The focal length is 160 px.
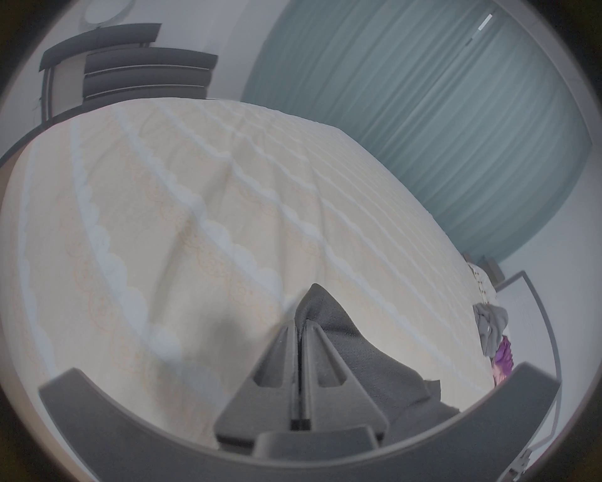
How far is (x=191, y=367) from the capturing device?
0.208 feet

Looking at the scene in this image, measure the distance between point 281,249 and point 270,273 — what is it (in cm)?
2.7

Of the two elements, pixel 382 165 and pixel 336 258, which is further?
pixel 382 165

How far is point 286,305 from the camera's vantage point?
11.4 centimetres

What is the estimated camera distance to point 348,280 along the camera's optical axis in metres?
0.16

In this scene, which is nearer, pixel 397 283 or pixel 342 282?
pixel 342 282

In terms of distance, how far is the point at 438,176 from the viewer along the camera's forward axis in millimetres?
1046

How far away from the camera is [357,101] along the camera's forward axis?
1.05m

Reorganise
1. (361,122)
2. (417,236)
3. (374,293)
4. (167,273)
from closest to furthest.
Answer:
(167,273)
(374,293)
(417,236)
(361,122)

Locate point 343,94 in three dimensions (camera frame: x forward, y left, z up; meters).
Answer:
(1.071, -0.366, 1.256)

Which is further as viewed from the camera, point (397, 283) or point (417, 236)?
point (417, 236)

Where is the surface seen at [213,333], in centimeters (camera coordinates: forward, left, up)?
(8.0, 5.1, -5.3)

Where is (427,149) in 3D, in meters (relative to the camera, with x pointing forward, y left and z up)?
(0.995, -1.028, 0.741)

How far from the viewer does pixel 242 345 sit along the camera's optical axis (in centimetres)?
8.5

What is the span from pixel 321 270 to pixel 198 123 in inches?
10.96

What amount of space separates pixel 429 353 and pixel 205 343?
0.27 metres

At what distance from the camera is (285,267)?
13.2 centimetres

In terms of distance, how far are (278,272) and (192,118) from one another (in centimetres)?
28.5

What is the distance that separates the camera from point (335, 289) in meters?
0.15

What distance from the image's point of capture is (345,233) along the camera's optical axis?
0.21 m

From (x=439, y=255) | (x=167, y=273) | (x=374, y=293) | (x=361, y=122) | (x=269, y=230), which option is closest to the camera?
(x=167, y=273)

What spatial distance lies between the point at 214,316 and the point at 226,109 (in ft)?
1.31

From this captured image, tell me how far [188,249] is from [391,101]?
1611 millimetres
